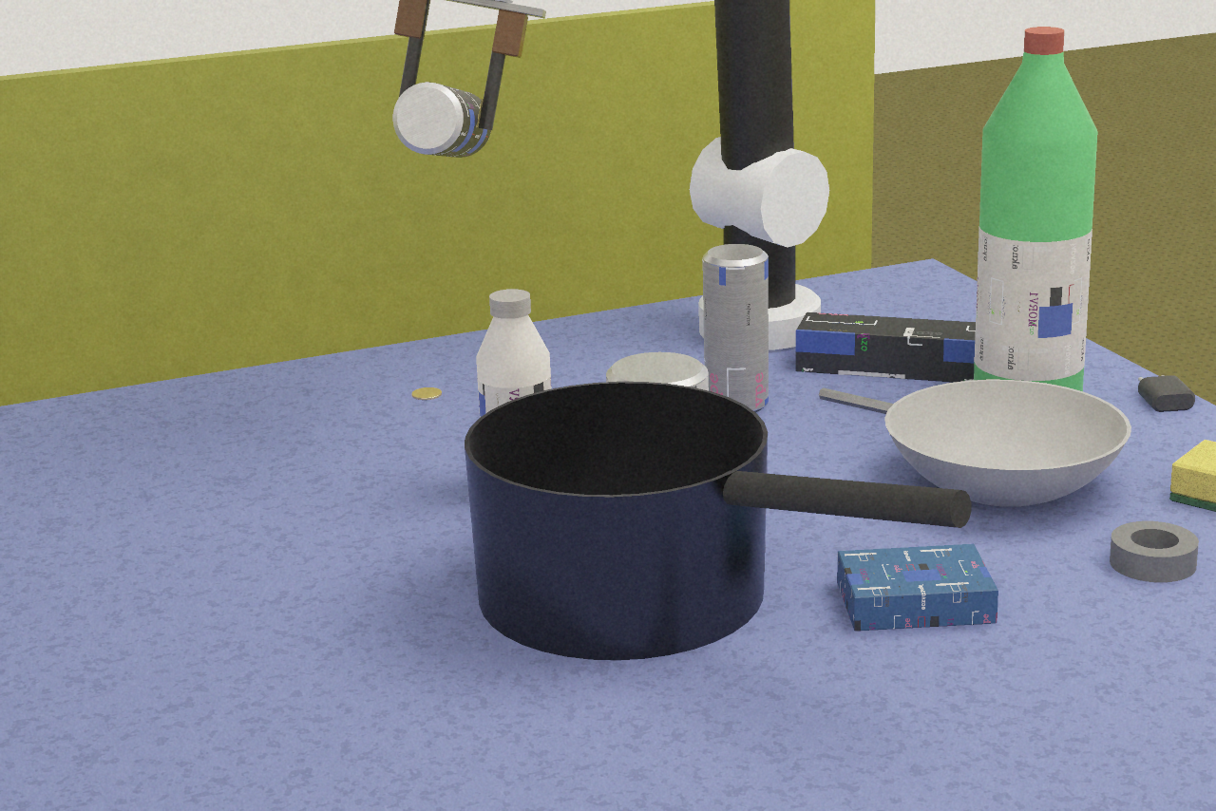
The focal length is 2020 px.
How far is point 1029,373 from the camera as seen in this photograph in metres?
1.605

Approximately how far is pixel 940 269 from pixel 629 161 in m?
0.331

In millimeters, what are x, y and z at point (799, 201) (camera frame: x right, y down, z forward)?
(168, -179, 1772)

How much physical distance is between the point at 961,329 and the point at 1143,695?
564mm

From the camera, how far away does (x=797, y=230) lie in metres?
1.780

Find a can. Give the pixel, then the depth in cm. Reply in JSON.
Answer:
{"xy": [736, 323], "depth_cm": 163.2}

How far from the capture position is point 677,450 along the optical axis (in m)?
1.427

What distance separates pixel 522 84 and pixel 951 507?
3.130 feet

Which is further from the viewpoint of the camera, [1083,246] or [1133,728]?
[1083,246]

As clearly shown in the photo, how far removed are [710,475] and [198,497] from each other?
1.335ft

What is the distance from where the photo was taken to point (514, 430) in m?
1.400

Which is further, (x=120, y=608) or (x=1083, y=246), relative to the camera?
(x=1083, y=246)

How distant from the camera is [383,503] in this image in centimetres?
152.2

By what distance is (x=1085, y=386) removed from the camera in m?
1.702

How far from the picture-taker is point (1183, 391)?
64.43 inches

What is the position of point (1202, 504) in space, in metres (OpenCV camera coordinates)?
(0.431, 0.072, 1.464)

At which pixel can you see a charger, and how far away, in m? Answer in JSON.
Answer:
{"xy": [1166, 393], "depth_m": 1.635}

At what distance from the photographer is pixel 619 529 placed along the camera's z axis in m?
1.246

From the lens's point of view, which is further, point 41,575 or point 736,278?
point 736,278
